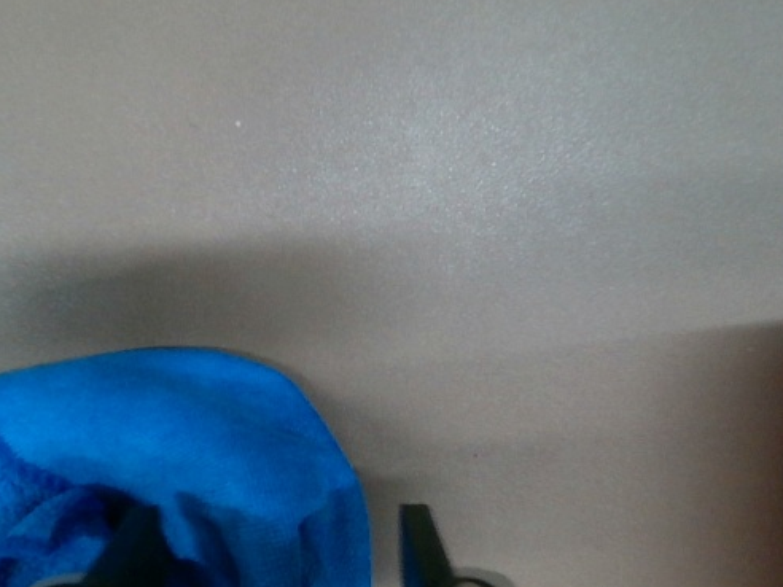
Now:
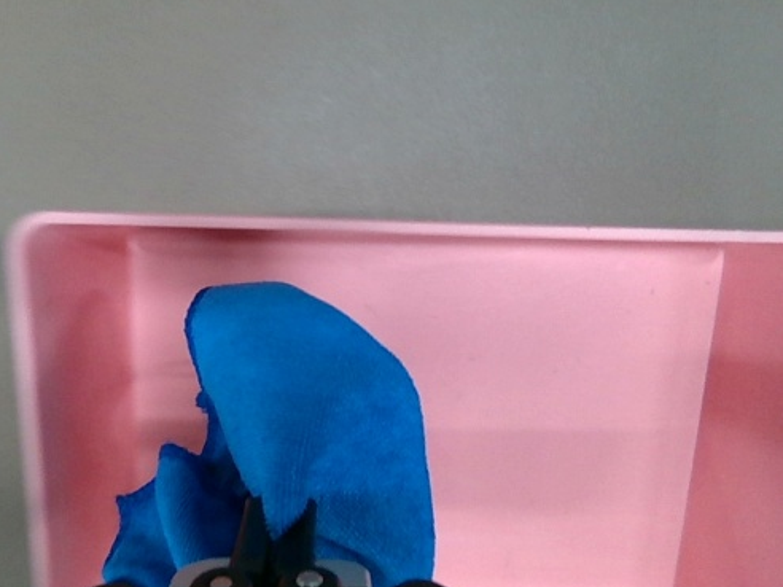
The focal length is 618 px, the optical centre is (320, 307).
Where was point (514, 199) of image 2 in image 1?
out of view
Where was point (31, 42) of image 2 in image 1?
[701, 20]
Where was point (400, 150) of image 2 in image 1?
out of view
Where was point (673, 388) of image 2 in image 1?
out of view
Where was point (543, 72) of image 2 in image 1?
out of view
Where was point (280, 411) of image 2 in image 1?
moved
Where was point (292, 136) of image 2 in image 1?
out of view
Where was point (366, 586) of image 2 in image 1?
on the gripper
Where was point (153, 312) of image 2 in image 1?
out of view
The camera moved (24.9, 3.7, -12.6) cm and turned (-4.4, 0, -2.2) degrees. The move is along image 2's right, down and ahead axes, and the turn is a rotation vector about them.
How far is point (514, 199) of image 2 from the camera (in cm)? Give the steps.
Match in image 1: out of view, so can't triangulate
Estimated depth ~ 30.6 cm
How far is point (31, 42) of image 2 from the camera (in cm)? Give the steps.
Match in image 1: (701, 20)
Lens distortion: small
With the camera's turn undone = (701, 20) rotated by (4.4, 0, 2.2) degrees = (728, -24)
Parallax in x = 728 - 31 = 697 px
Pixels from centre = 728 - 320 = 408 px
Depth = (focal length * move right - pixels from centre * move ahead) / parallax = (618 * 24.9 - 408 * (-12.6)) / 697 = (15388.2 - (-5140.8)) / 697 = 20529 / 697 = 29.5 cm
